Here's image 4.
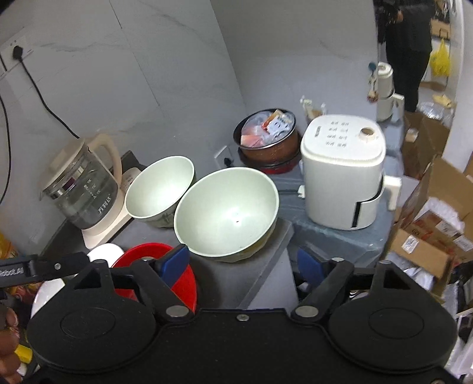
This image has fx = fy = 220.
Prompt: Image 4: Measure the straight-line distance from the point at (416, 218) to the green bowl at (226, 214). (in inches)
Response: Around 22.3 inches, point to point.

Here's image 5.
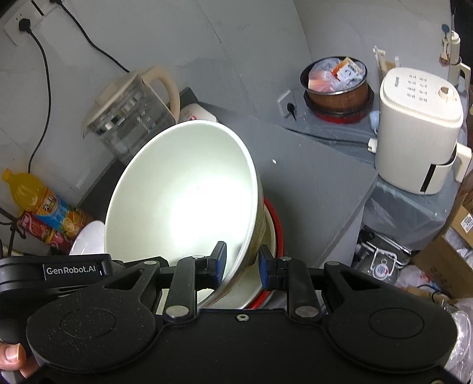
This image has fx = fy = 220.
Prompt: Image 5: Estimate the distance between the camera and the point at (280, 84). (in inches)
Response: Roughly 28.1 inches.

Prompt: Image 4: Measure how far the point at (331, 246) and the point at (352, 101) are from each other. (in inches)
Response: roughly 19.1 inches

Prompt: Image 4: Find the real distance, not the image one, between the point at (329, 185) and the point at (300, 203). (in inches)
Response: About 7.6 inches apart.

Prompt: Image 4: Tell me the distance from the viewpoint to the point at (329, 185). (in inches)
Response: Looks like 17.1 inches.

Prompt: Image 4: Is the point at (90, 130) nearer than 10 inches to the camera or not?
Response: no

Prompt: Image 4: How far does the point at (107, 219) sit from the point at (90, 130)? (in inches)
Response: Looks like 9.8 inches.

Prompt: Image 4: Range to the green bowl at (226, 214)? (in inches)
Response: That's 13.5 inches.

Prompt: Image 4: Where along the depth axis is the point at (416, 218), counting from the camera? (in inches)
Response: Looks like 19.6 inches.

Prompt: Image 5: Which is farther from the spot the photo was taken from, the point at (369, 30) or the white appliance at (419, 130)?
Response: The point at (369, 30) is the farther one.

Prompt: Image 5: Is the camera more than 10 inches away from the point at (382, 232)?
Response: yes

